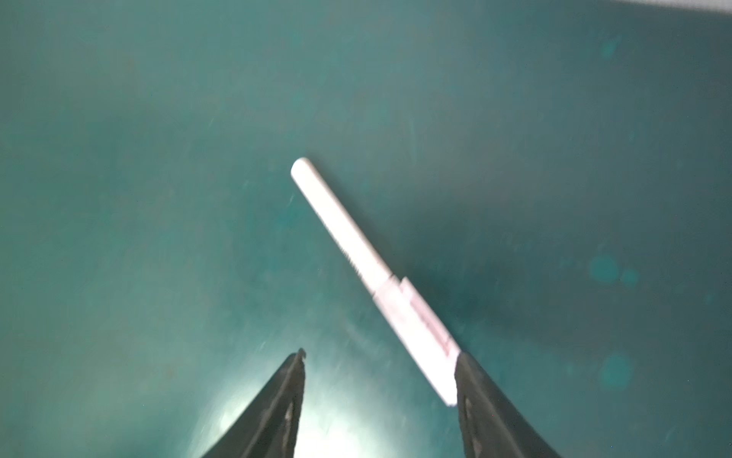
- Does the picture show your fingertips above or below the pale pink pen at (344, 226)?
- below
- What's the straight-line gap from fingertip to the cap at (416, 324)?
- 3.5 centimetres
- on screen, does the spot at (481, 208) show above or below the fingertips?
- above
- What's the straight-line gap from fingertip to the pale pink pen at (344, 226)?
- 6.5 centimetres
